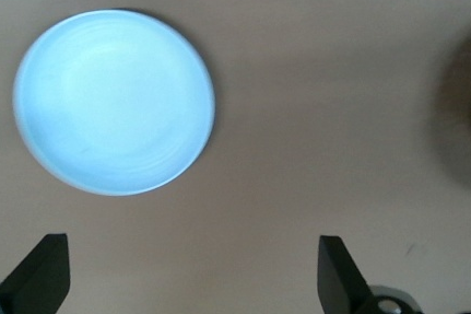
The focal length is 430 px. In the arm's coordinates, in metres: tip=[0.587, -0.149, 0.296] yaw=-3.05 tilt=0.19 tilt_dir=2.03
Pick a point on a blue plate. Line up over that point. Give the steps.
Blue plate: at (113, 97)
Spot straight below the gripper: (189, 85)
Offset right in the image ≈ -0.082 m
Offset up in the image ≈ -0.013 m
Image right, in the arm's axes = (cos(yaw), sin(yaw)) = (cos(-3.05), sin(-3.05)) = (-0.996, -0.091)
Image up, in the arm's axes = (-sin(yaw), cos(yaw)) = (0.091, -0.996)
Move = offset right · image right + offset up · image up = -0.082 · (-0.996, -0.091) + (-0.013) · (0.091, -0.996) = (0.080, 0.020) m
New position = tip + move = (0.587, -0.149) + (0.080, 0.020) = (0.667, -0.129) m
Length of the move = √(0.080² + 0.020²) = 0.082 m
Lined up to begin with (within 0.02 m)? 0.082 ≥ 0.02, so no
